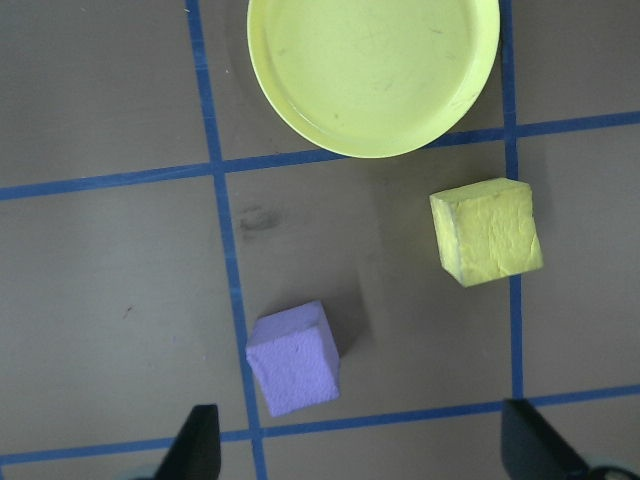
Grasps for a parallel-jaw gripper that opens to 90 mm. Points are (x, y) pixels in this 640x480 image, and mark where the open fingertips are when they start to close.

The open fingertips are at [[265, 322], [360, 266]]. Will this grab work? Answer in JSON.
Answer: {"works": false, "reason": "finger_hits_object"}

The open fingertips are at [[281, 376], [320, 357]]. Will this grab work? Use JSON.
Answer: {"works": false, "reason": "too_narrow"}

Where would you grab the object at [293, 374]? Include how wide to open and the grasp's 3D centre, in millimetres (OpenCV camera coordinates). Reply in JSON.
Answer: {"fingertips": [[255, 386], [336, 320]], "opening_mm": 85, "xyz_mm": [-23, 91, 366]}

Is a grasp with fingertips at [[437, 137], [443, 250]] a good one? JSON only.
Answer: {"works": false, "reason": "finger_hits_object"}

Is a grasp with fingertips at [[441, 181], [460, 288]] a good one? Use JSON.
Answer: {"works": true}

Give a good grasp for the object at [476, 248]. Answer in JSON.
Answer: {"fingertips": [[424, 237], [535, 210]]}

